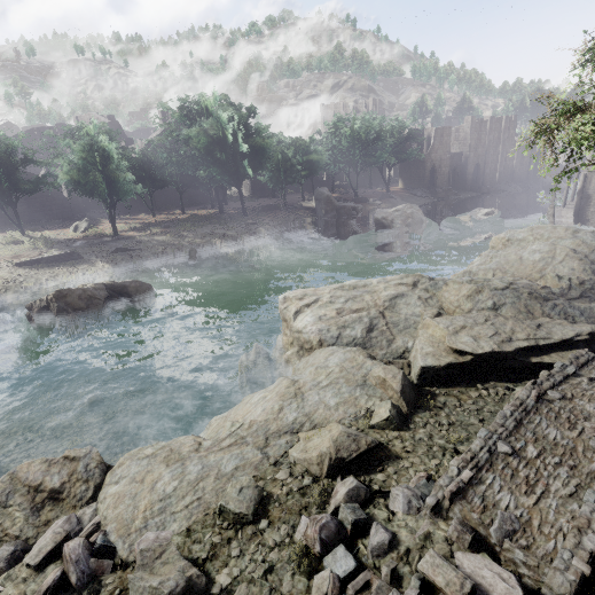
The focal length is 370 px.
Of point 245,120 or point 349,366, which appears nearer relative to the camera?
point 349,366

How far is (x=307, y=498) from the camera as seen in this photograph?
22.4ft

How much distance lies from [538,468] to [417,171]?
204 ft

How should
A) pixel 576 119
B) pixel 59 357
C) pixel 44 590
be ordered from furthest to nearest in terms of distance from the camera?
pixel 59 357 > pixel 576 119 > pixel 44 590

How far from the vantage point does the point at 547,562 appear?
16.7 ft

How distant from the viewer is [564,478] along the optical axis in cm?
618

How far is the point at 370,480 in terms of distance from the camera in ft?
23.3

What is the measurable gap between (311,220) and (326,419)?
3602 centimetres

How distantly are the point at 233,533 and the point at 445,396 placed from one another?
19.6ft

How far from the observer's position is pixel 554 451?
6.68 meters

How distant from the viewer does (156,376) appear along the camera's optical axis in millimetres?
15251

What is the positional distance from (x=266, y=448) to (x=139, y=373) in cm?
923

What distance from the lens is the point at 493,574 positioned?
494cm

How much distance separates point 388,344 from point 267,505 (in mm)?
7272

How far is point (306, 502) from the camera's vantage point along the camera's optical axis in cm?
675

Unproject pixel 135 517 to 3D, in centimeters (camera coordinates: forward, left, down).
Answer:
(706, 296, 401)

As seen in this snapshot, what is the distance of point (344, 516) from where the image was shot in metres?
6.14

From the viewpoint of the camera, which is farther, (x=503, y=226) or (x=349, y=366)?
(x=503, y=226)

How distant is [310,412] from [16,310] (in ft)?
66.4

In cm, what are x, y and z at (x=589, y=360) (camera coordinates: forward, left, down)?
(937, -751, 159)

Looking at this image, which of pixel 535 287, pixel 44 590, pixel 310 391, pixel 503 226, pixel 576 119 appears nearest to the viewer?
pixel 44 590

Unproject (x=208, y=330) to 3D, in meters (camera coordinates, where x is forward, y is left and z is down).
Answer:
(19.55, 4.69, 1.69)

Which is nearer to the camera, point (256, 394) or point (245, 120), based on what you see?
point (256, 394)
